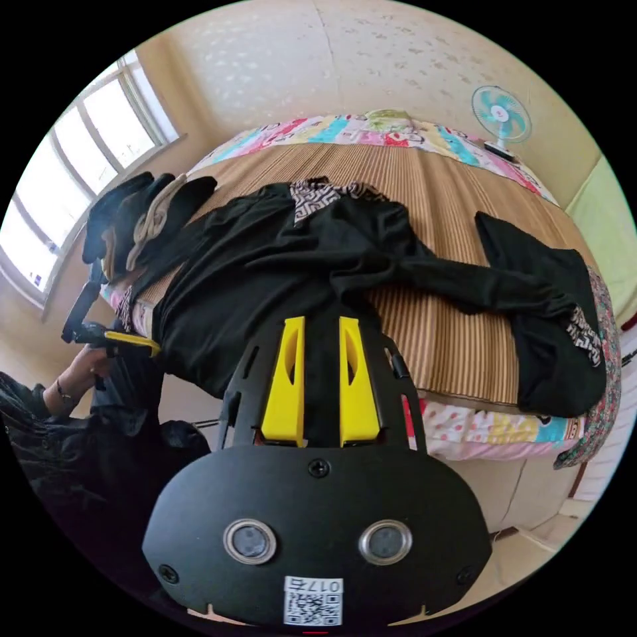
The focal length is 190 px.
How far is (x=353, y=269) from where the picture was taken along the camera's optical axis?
0.748ft

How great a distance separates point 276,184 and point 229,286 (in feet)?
1.01

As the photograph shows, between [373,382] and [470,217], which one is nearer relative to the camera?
[373,382]

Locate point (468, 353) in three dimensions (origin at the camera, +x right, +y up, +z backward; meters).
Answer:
(0.188, -0.036, -0.188)

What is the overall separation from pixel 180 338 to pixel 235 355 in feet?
0.42

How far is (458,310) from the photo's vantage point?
0.21m

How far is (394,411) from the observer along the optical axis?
2.55 inches

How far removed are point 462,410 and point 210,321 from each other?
1.221 feet

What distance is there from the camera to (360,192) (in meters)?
0.28

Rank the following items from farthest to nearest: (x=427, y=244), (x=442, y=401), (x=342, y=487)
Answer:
(x=427, y=244), (x=442, y=401), (x=342, y=487)

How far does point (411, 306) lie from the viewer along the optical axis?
22.1cm

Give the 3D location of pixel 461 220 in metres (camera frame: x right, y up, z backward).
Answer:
(0.285, 0.210, -0.273)

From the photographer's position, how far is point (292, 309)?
239mm

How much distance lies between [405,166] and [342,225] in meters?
0.37

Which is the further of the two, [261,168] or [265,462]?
[261,168]

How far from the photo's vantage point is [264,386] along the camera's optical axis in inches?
2.93

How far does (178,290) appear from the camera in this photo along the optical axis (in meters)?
0.29

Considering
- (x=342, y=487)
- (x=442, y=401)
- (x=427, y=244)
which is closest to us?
(x=342, y=487)

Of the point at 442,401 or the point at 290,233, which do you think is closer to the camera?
the point at 442,401

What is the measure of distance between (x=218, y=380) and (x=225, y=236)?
281 millimetres

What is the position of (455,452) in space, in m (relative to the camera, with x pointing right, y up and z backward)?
(0.172, -0.160, -0.163)

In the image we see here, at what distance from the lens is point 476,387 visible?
17.0 centimetres

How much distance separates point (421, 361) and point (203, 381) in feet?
1.00
